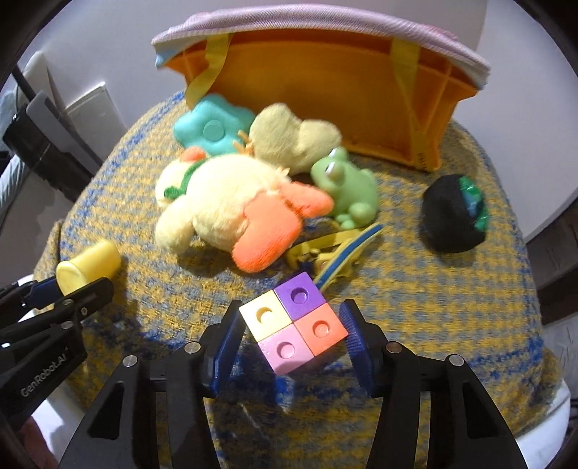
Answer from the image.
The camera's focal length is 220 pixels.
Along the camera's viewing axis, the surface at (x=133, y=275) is 15 cm out.
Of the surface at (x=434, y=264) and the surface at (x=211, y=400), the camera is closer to the surface at (x=211, y=400).
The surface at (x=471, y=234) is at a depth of 12 cm.
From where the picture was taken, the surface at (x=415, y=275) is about 15 cm away.
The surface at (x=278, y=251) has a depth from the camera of 11 cm.
